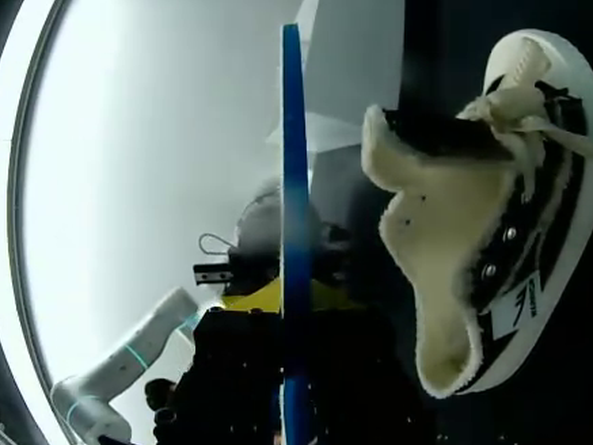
**Question:** How distant is the insole at pixel 292,168 from the shoe at pixel 501,238 (feet)?
**Answer:** 0.3ft

**Question:** At what distance from the camera does the shoe at pixel 501,238 appear (feet)?
**Answer:** 0.3ft

**Question:** Tell me the distance between the point at 194,105 and the point at 254,48. (in feet)
**Answer:** 1.6ft

**Question:** what depth is the insole at pixel 292,168 at
(in feet)
**Answer:** 0.3ft

**Question:** Depth-wise, which is further back, the point at 91,147 or the point at 390,54?
**Answer:** The point at 91,147

**Question:** What depth does the camera see the point at 254,48 at (feet)?
**Answer:** 4.6ft

**Question:** Farther one, the point at 128,324 or the point at 265,267?
**Answer:** The point at 128,324

**Question:** the camera and the point at 194,105 less than 8ft apart?
**Answer:** Yes

